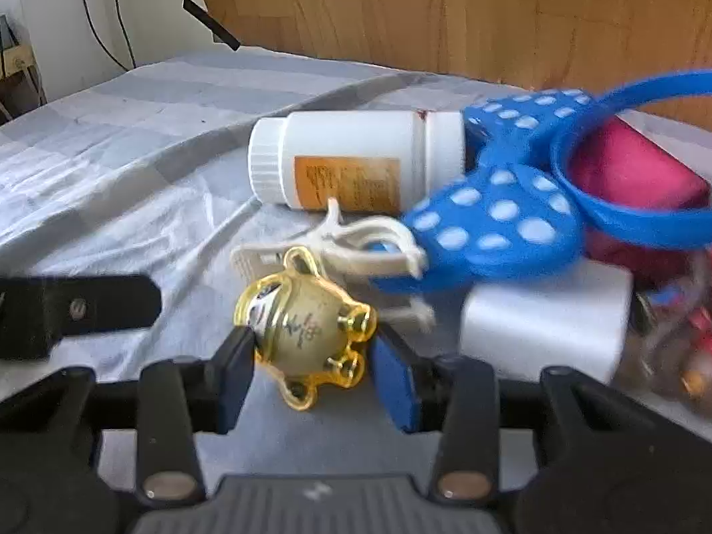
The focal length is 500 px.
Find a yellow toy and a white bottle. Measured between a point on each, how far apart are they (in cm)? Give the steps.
Yellow toy: at (309, 327), depth ≈ 13.2 cm
White bottle: at (376, 161), depth ≈ 22.4 cm
Gap across the image ≈ 6.3 cm
Depth gap = 22.4 − 13.2 = 9.2 cm
Straight-line distance = √(gap across the image² + depth gap²) = √(6.3² + 9.2²) = 11.2 cm
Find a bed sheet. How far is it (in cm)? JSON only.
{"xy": [124, 176], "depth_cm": 30.4}
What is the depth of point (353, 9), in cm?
49.7
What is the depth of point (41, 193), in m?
0.323
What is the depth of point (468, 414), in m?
0.073
